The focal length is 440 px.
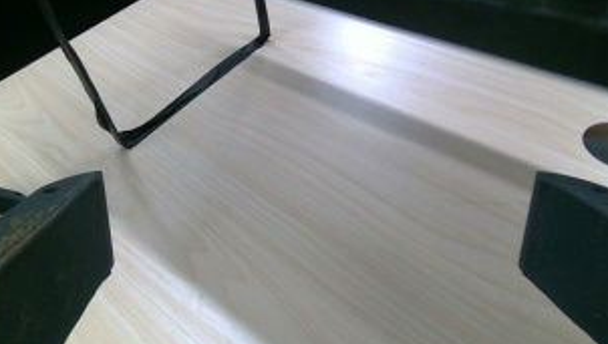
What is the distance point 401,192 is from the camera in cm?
32.0

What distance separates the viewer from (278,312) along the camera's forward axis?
0.270 metres

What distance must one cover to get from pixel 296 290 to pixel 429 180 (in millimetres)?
126

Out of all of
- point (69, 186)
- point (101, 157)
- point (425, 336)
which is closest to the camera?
point (69, 186)

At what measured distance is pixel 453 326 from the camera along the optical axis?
258 millimetres

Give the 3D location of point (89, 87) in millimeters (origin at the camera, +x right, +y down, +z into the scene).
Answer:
(-159, -63, 312)

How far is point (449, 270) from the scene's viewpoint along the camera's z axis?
0.279 metres

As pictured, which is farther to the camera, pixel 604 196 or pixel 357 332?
pixel 357 332

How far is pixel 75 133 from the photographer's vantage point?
1.293 ft

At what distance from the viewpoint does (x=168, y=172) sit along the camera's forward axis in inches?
13.87

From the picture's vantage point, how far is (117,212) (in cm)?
33.0

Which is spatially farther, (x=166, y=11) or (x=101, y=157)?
(x=166, y=11)

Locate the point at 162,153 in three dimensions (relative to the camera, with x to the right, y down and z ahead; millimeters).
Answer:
(-121, -15, 365)

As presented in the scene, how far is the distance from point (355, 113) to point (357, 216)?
10.4 centimetres

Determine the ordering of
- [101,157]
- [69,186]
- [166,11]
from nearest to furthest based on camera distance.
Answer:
[69,186] → [101,157] → [166,11]

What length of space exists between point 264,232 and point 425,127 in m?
0.156

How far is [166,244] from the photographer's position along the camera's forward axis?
30.8 centimetres

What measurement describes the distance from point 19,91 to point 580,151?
52.4 cm

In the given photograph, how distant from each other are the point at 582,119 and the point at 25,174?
1.509 ft

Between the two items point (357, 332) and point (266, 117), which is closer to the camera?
point (357, 332)

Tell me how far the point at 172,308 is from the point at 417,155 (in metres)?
0.207

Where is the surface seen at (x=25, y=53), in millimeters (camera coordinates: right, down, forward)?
(-425, -181, 631)

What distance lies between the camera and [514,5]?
3.69 inches
